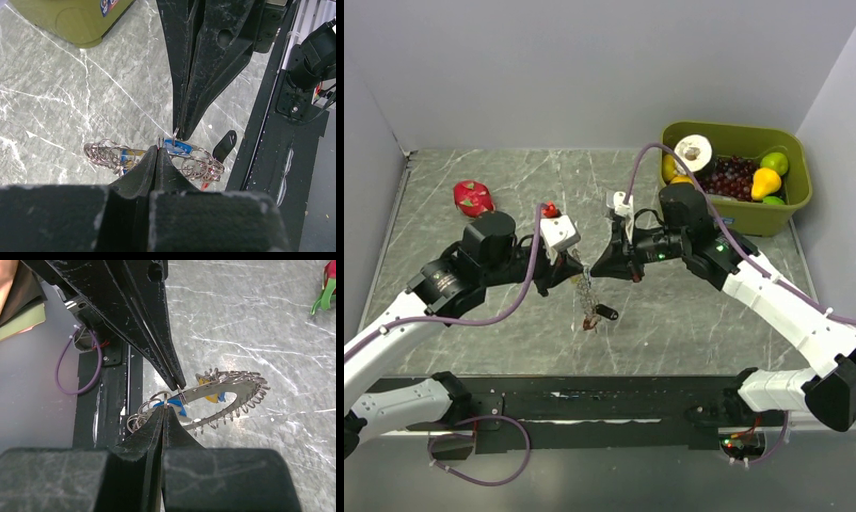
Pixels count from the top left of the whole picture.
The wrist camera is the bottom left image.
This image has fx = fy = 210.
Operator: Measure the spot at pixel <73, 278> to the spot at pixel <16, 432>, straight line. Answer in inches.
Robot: 20.9 in
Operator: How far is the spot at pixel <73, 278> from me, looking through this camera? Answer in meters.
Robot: 0.088 m
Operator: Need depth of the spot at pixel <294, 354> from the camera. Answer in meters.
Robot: 0.420 m
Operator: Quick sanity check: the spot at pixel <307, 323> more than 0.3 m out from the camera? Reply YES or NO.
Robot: YES
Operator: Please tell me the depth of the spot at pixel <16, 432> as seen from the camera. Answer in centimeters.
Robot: 48.9 cm
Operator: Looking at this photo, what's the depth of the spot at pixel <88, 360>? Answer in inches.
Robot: 20.3 in
